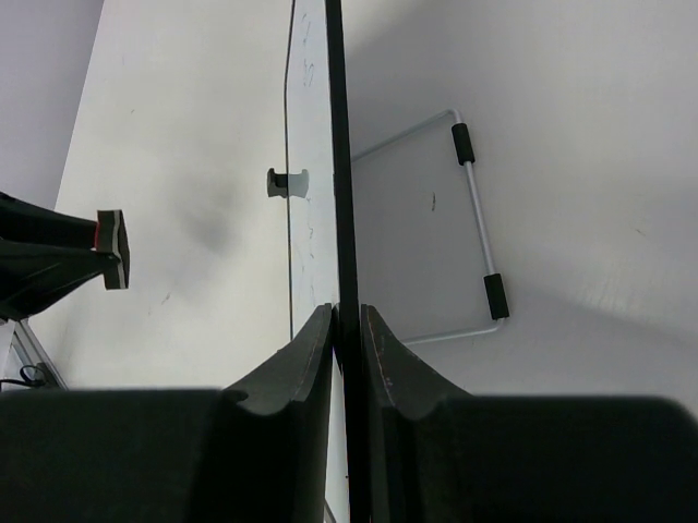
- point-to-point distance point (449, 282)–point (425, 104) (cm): 13.0
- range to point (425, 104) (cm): 30.3
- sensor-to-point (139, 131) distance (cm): 61.1
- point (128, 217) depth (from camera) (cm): 60.1
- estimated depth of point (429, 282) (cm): 28.3
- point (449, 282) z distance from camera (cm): 27.4
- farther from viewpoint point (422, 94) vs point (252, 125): point (252, 125)
